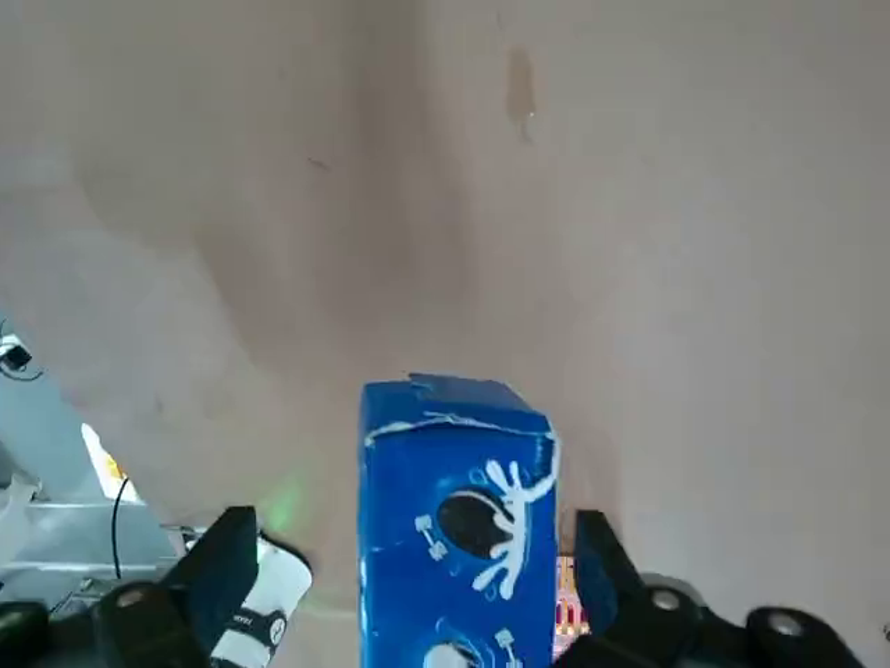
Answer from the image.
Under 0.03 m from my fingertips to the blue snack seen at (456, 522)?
yes
